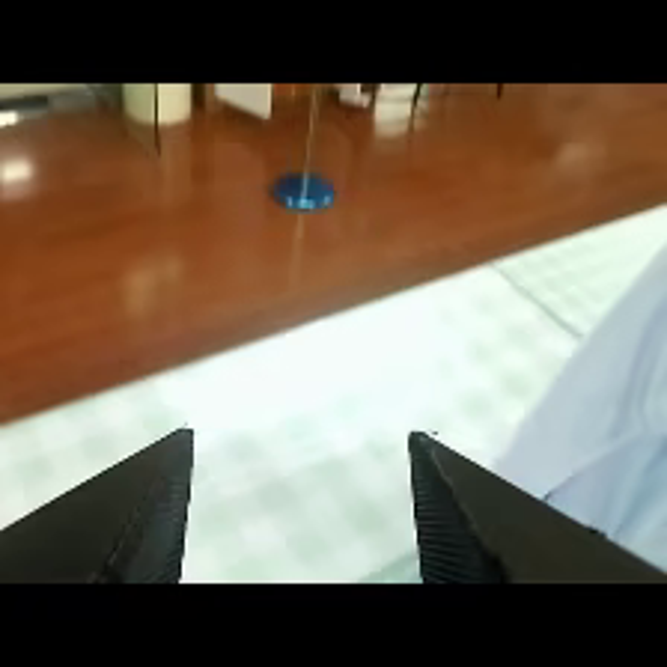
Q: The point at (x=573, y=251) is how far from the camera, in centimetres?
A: 122.1
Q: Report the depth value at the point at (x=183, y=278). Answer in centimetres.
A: 107.7
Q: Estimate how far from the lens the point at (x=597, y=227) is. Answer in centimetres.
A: 128.1
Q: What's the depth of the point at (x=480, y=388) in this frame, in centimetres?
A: 97.4
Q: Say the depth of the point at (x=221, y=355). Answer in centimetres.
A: 96.4
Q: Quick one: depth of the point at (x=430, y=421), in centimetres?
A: 92.4
